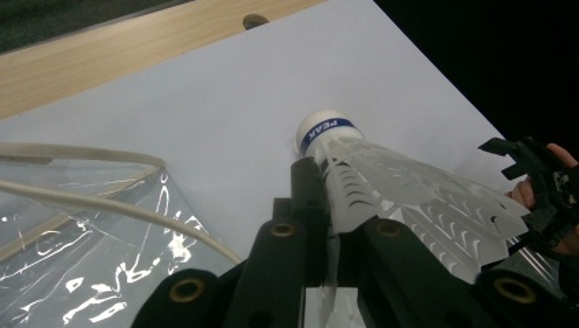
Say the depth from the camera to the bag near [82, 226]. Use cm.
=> It's roughly 30.2 centimeters from the lens.
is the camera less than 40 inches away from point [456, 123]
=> yes
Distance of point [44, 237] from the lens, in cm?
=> 28.9 centimeters, roughly.
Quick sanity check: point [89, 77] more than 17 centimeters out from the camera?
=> yes
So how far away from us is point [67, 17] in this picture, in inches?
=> It's roughly 43.6 inches from the lens.
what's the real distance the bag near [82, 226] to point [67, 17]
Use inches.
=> 46.9 inches
